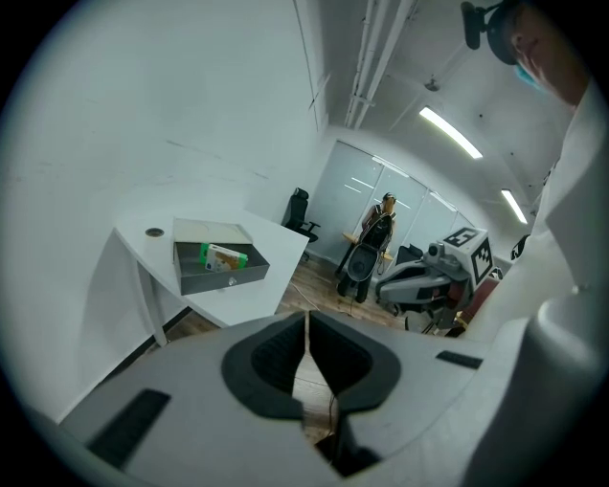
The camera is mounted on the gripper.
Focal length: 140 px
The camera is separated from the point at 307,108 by 3.8 ft.
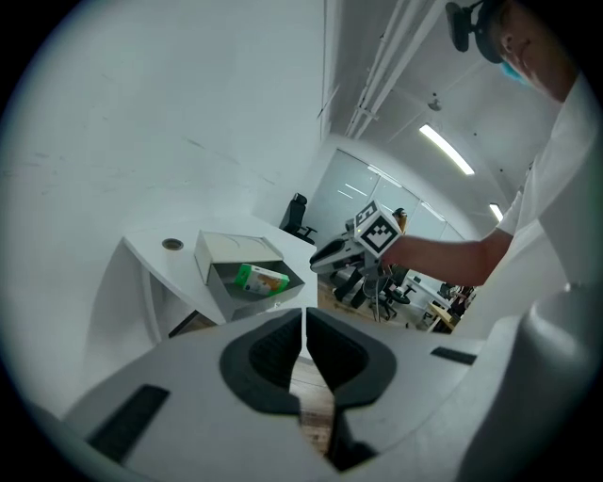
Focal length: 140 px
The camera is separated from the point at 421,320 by 7.6 ft.
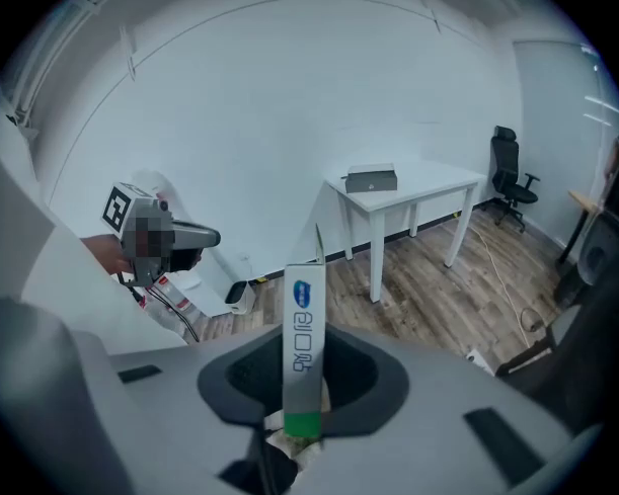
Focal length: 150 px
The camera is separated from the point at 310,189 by 3.3 ft.
